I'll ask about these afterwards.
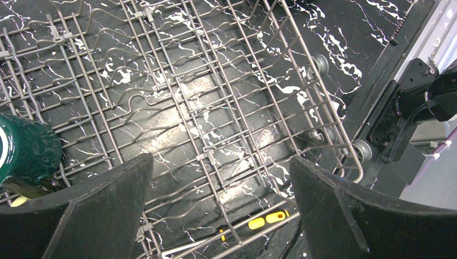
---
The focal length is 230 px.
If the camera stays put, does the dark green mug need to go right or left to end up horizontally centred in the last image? right
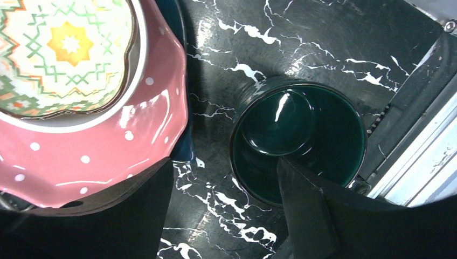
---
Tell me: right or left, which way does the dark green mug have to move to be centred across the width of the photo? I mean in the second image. left
